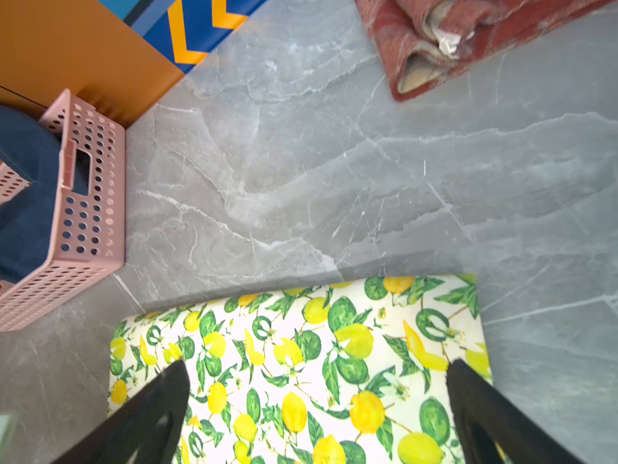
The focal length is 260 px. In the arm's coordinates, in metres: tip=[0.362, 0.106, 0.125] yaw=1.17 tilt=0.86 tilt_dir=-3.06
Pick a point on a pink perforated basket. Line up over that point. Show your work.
Pink perforated basket: pixel (90, 213)
Where the gripper would land: (378, 340)
Gap right in the image ≈ -0.363 m
Gap up in the image ≈ 0.129 m
Image right, in the arm's axes = (cos(yaw), sin(yaw)) = (cos(1.17), sin(1.17)) = (0.390, 0.921)
Image up, in the arm's axes = (-sin(yaw), cos(yaw)) = (-0.921, 0.390)
Move = gap right · image right + gap up · image up = -0.363 · (0.390, 0.921) + 0.129 · (-0.921, 0.390) = (-0.260, -0.284) m
Goal = tip + move = (0.362, 0.106) + (-0.260, -0.284) = (0.102, -0.178) m
Distance to move = √((-0.260)² + (-0.284)²) = 0.385 m
Lined up before the move (within 0.02 m)? 0.385 ≥ 0.02, so no
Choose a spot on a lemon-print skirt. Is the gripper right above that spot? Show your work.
Lemon-print skirt: pixel (316, 368)
Where the gripper would land: (378, 340)
Gap right in the image ≈ -0.047 m
Gap up in the image ≈ -0.020 m
Image right, in the arm's axes = (cos(yaw), sin(yaw)) = (cos(1.17), sin(1.17)) = (0.390, 0.921)
Image up, in the arm's axes = (-sin(yaw), cos(yaw)) = (-0.921, 0.390)
Move = gap right · image right + gap up · image up = -0.047 · (0.390, 0.921) + (-0.020) · (-0.921, 0.390) = (0.000, -0.051) m
Goal = tip + move = (0.362, 0.106) + (0.000, -0.051) = (0.362, 0.055) m
Distance to move = √(0.000² + (-0.051)²) = 0.051 m
Lined up (within 0.02 m)? 0.051 ≥ 0.02, so no
